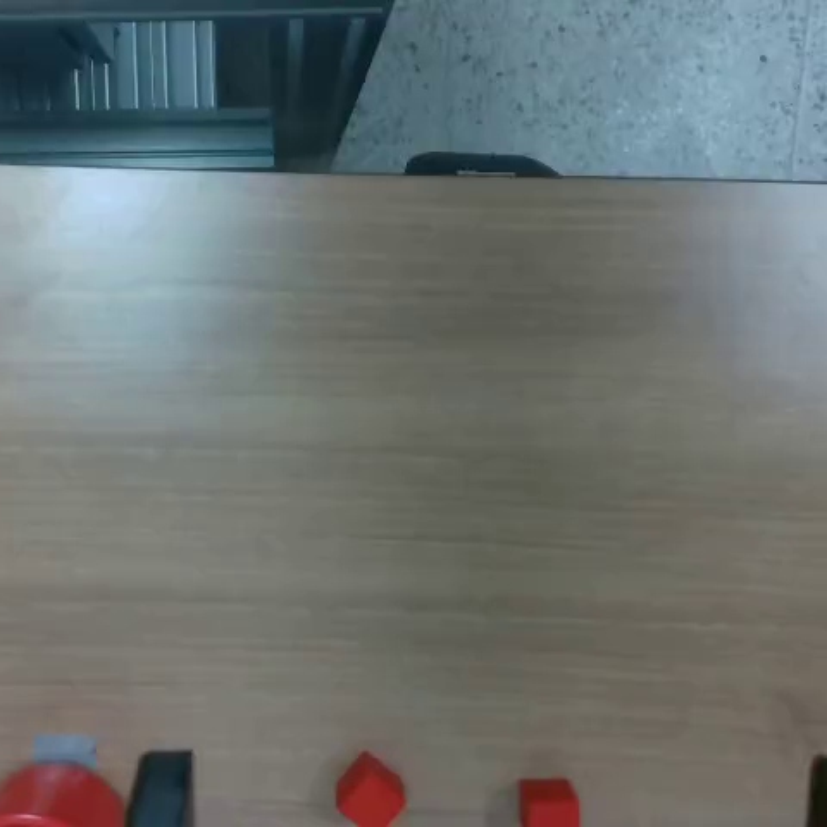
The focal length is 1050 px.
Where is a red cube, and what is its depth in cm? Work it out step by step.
Position in the image: (548, 802)
Endpoints: (521, 802), (578, 802)
Size in the image = 578 - 521 = 57 px
Actual size ≈ 2.7 cm
Depth = focal length * actual size / size in the image = 1050 * 2.7 / 57 = 49.7 cm
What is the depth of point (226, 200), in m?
0.520
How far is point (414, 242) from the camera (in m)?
0.522
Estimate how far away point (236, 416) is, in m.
0.532
